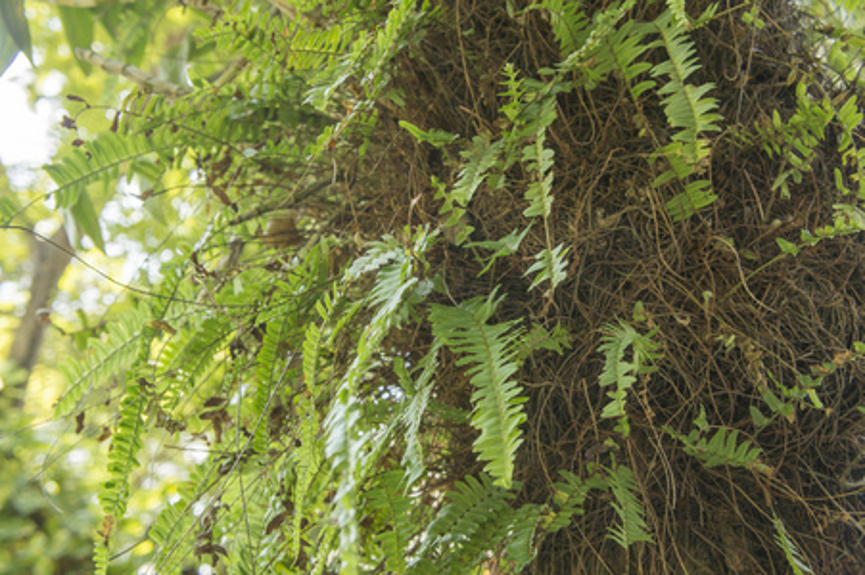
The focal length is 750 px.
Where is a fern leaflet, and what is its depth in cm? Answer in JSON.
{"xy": [486, 378], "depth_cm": 83.6}
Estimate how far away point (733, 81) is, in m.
0.984
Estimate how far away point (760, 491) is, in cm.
95.0
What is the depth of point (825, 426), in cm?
97.1
